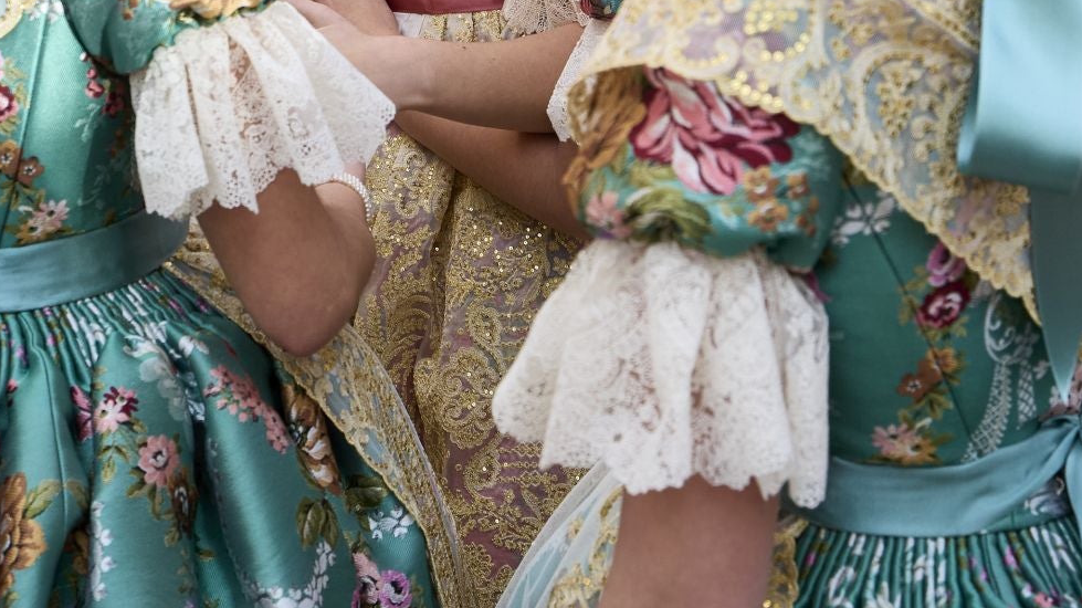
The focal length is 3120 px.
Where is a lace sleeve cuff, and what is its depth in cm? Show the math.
Position in the image: (678, 373)
Endpoints: (521, 356), (826, 390)
Size in the image = √((826 − 521)² + (390 − 356)²) = 307 px
Physical size ≈ 16.5 cm
Depth = focal length × physical size ÷ size in the image = 3120 × 16.5 ÷ 307 = 167.7 cm
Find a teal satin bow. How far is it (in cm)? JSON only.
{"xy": [1065, 80], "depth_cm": 171.9}
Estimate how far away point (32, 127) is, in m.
2.031
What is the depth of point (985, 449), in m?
1.830
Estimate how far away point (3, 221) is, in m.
2.066
